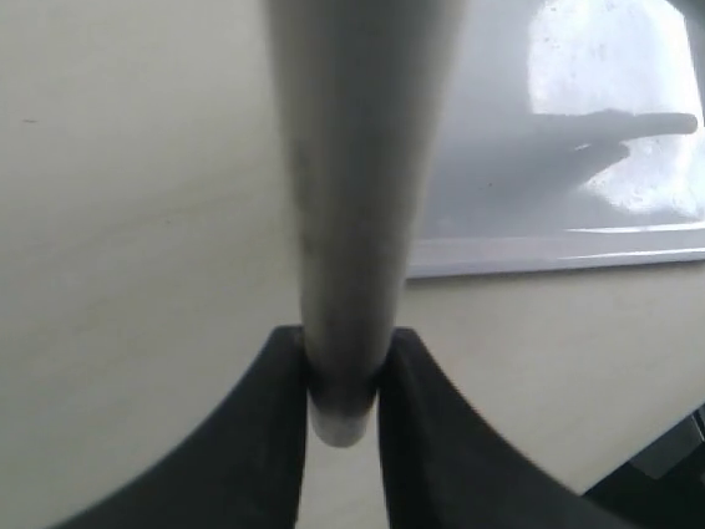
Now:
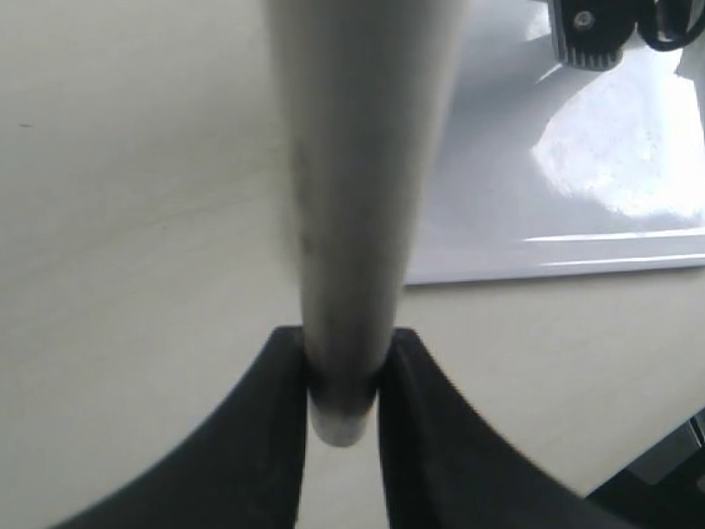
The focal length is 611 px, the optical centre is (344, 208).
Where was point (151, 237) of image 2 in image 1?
[154, 231]
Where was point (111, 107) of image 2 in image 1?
[114, 102]
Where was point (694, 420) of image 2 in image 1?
[697, 414]
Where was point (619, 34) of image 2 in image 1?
moved
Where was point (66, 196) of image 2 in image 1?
[69, 191]
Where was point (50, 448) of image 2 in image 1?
[54, 442]
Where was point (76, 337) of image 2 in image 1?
[80, 332]
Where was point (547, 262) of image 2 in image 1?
[550, 256]
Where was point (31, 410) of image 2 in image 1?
[36, 403]
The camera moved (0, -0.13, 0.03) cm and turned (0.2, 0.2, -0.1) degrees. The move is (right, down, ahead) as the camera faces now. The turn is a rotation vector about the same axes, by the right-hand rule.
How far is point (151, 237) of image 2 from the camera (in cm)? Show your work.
Match in image 1: (154, 231)
Lens distortion: small
Corrected for the turn = (154, 231) rotated by (-0.2, -0.2, 0.1) degrees = (152, 233)
Shift in y = 233 - 237 = -4 px, too small to triangulate
Depth ≈ 25.4 cm
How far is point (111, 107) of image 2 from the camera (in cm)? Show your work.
Match in image 1: (114, 102)
Lens distortion: small
Corrected for the turn = (114, 102) rotated by (-0.2, -0.2, 0.1) degrees = (112, 104)
Shift in y = 104 - 107 = -3 px, too small to triangulate
Depth ≈ 25.9 cm
